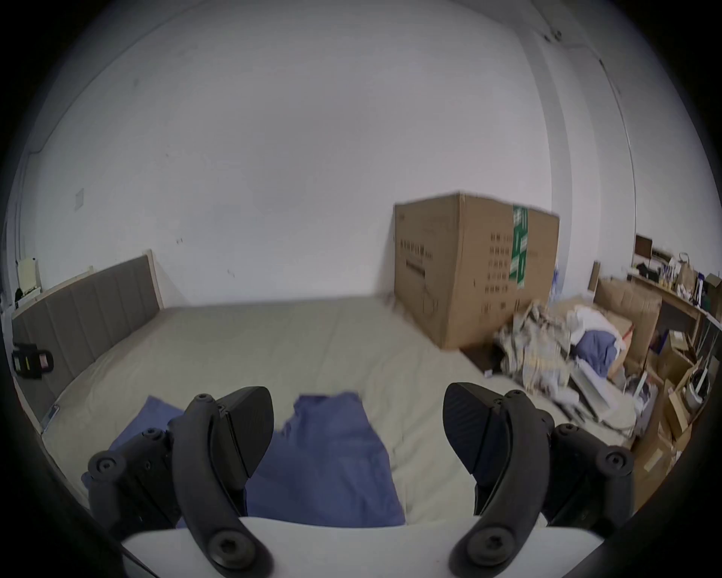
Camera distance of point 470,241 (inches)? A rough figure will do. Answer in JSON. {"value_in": 22}
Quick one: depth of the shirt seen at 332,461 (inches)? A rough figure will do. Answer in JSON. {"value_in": 12}
